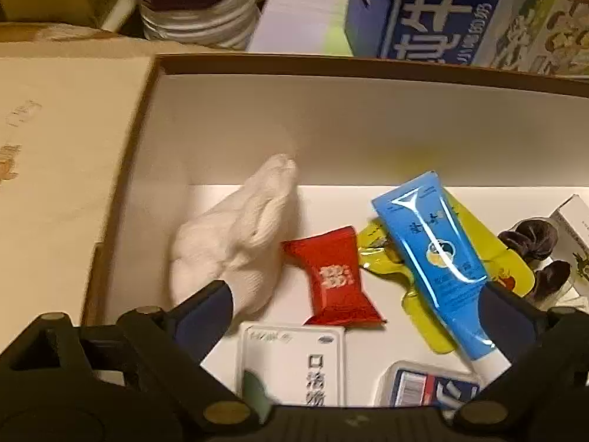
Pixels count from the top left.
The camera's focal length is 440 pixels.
the blue tube at pixel (x=418, y=217) width, estimated:
0.04m.
the red candy packet at pixel (x=329, y=257) depth:
0.26m.
